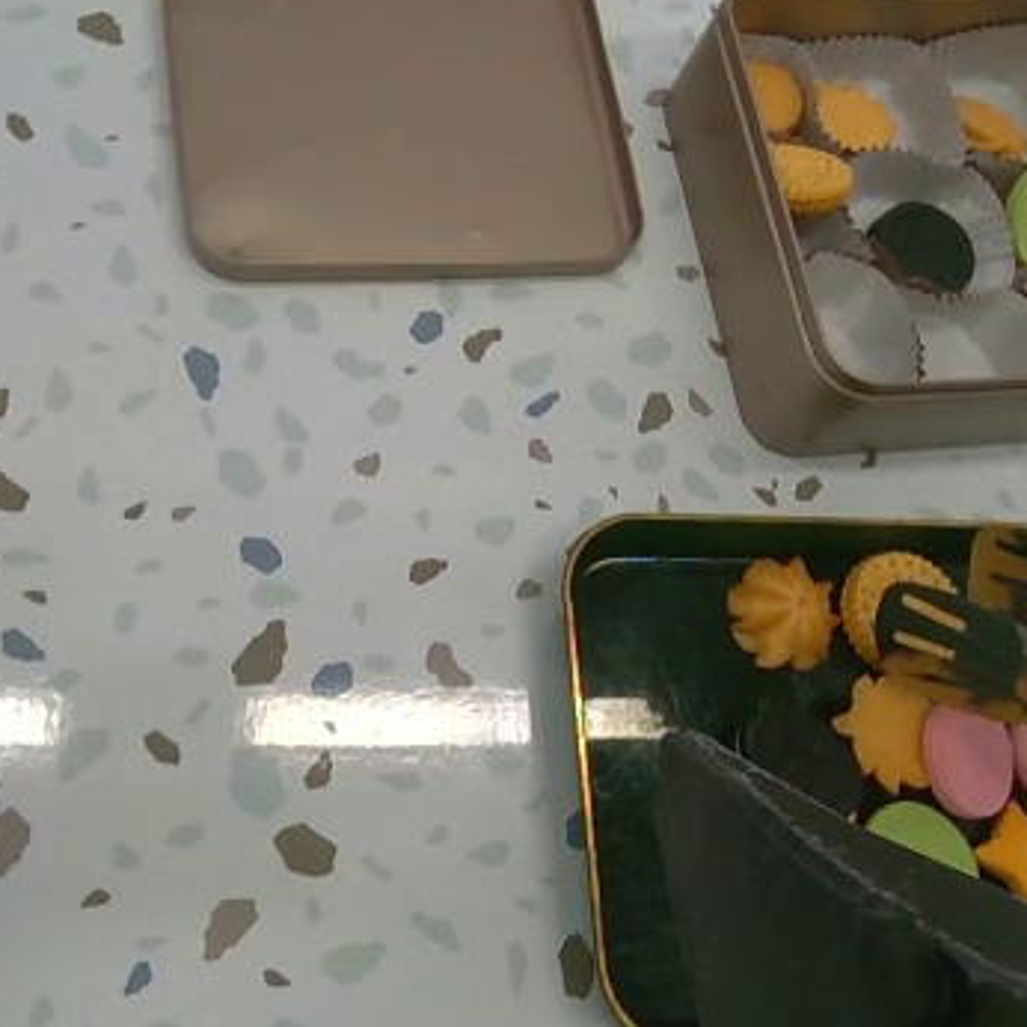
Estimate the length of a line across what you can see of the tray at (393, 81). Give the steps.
True size: about 18.8 cm
Edge pixels: (170, 83), (609, 83)
Size in the image = 609 - 170 = 439 px
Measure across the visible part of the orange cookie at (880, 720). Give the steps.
True size: about 3.6 cm
Edge pixels: (880, 681), (880, 782)
Size in the image = 782 - 681 = 101 px
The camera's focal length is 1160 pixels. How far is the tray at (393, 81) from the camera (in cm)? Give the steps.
Distance from the camera = focal length * true size / size in the image = 1160 * 18.8 / 439 = 49.7 cm
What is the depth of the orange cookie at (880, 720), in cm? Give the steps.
Distance from the camera = focal length * true size / size in the image = 1160 * 3.6 / 101 = 41.3 cm
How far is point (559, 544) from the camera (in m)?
0.429
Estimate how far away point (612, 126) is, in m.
0.491
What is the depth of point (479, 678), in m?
0.407
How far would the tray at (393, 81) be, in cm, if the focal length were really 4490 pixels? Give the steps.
Distance from the camera = focal length * true size / size in the image = 4490 * 18.8 / 439 = 192.3 cm
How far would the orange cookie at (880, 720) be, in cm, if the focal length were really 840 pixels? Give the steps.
Distance from the camera = focal length * true size / size in the image = 840 * 3.6 / 101 = 29.9 cm
